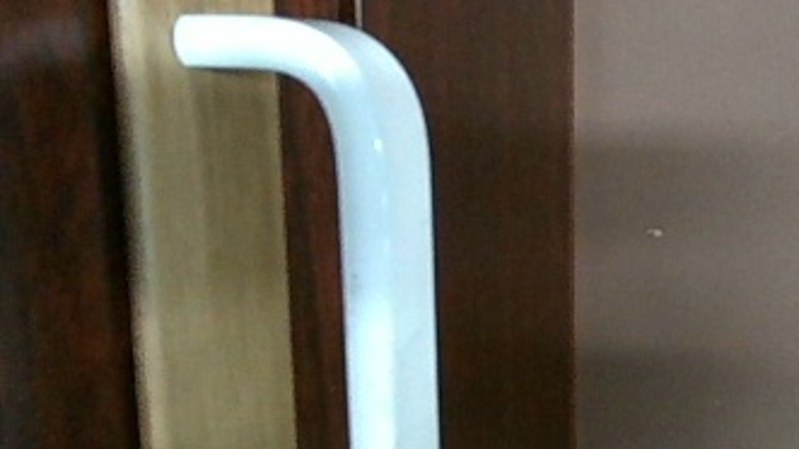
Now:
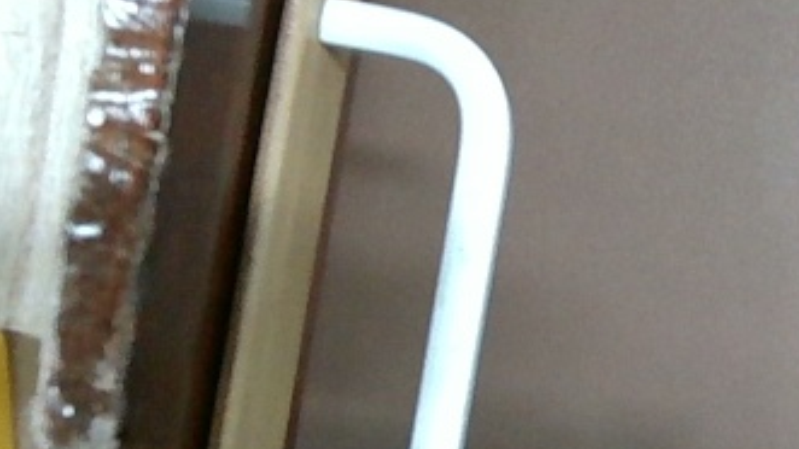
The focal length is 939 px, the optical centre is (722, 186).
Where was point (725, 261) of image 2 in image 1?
out of view
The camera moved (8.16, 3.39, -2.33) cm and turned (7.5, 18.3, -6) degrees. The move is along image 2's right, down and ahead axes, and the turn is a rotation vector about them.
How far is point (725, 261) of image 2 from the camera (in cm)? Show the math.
In image 1: out of view, so can't triangulate
Estimated depth ≈ 29.4 cm
